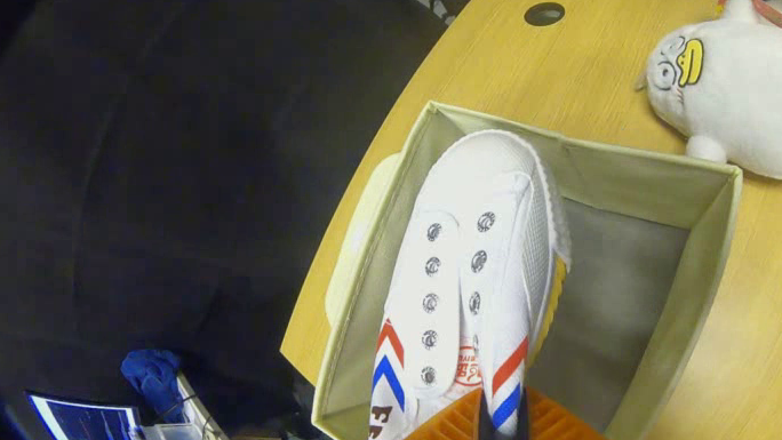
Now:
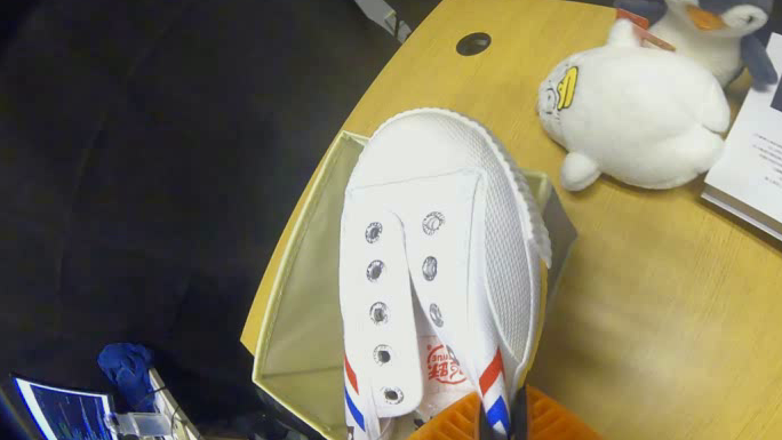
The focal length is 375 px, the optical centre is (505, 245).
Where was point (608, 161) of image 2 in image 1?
[743, 147]
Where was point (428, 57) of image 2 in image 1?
[491, 29]
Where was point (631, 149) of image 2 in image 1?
[773, 134]
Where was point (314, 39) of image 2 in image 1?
[350, 17]
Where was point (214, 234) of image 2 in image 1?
[246, 232]
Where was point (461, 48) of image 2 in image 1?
[530, 18]
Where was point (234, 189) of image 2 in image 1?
[267, 181]
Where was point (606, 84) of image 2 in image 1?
[744, 60]
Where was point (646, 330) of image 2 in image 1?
[772, 337]
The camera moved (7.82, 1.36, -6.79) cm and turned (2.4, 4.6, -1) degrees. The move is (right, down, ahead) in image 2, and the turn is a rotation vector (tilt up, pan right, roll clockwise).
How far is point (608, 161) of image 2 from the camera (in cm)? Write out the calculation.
Same point in image 1: (743, 147)
Lens distortion: too large to triangulate
Estimated depth ≈ 33.5 cm
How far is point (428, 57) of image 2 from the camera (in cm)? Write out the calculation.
Same point in image 1: (491, 29)
Lens distortion: too large to triangulate
Estimated depth ≈ 54.0 cm
